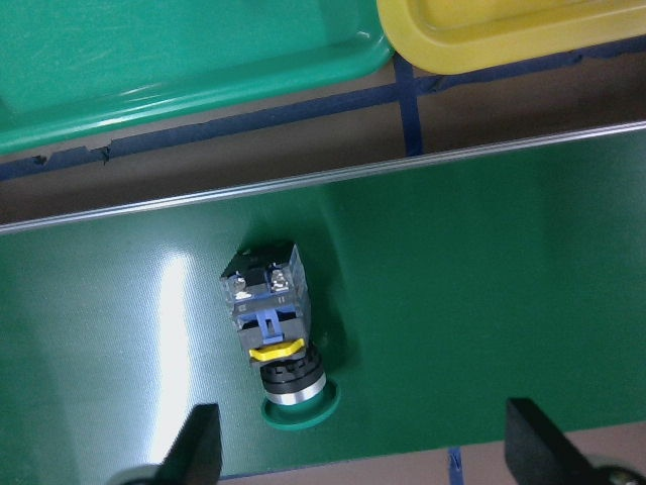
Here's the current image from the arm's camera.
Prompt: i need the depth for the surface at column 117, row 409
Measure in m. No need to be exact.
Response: 0.25

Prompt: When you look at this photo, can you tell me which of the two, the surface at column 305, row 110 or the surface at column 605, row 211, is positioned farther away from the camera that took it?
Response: surface at column 305, row 110

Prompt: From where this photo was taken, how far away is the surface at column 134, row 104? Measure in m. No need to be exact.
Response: 0.25

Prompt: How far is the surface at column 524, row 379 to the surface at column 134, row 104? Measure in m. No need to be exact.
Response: 0.25

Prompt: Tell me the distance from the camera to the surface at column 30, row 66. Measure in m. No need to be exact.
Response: 0.26

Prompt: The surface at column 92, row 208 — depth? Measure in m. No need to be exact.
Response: 0.29

